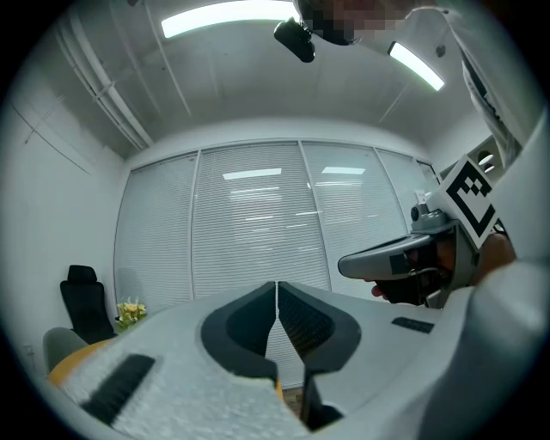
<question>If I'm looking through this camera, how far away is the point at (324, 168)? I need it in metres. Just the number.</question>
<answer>1.268</answer>
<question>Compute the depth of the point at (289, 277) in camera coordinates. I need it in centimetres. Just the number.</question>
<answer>94.5</answer>
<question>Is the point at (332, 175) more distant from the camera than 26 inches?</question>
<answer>yes</answer>
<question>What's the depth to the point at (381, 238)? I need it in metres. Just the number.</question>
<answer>1.089</answer>
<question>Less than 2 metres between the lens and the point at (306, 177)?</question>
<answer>yes</answer>
